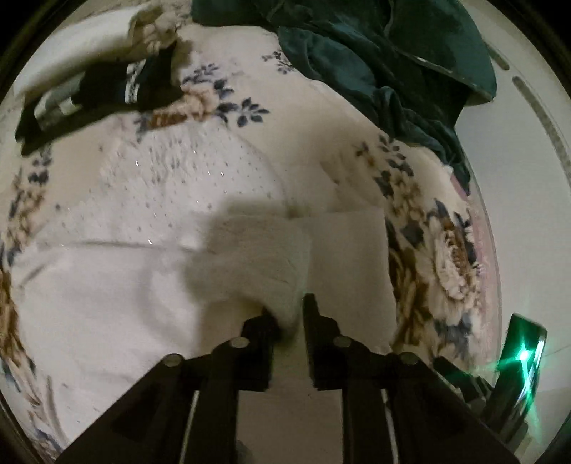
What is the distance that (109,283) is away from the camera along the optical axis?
0.15 meters

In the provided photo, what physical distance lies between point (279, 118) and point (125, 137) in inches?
8.08

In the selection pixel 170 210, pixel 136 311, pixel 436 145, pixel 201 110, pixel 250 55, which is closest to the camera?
pixel 136 311

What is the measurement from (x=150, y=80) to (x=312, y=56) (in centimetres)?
28.7

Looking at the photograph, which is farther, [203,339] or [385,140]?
[385,140]

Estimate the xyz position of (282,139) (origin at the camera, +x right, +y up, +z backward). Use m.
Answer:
(-0.009, 0.125, -0.249)

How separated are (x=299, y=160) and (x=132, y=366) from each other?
0.28 metres

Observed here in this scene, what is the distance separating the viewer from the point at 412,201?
0.29 metres

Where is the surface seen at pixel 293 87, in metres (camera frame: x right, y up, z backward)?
(0.006, 0.244, -0.285)

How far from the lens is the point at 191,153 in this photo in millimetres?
203

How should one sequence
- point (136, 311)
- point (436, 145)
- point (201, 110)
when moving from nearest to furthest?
point (136, 311) → point (201, 110) → point (436, 145)

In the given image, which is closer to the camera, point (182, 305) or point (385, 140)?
point (182, 305)

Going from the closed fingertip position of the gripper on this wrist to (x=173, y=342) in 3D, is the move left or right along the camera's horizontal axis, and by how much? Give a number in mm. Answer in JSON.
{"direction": "left", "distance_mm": 99}

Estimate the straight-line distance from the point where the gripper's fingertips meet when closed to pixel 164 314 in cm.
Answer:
11.4

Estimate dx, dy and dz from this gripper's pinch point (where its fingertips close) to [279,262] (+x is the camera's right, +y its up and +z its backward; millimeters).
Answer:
(-6, 20, -17)

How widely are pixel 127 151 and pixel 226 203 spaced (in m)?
0.15

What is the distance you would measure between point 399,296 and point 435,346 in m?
0.12

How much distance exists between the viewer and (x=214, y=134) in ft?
0.72

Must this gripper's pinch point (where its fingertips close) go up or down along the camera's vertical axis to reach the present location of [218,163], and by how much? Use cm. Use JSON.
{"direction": "up", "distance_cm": 11.6}

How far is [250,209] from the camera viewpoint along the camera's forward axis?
0.682ft

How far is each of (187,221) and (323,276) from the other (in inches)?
5.36

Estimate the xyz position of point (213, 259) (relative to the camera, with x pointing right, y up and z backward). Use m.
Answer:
(-0.063, -0.016, -0.172)

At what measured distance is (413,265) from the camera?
0.26m

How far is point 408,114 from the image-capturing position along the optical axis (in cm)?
32.5

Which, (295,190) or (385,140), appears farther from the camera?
(385,140)

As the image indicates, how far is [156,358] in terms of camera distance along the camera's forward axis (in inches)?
5.75

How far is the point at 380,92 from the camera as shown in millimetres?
316
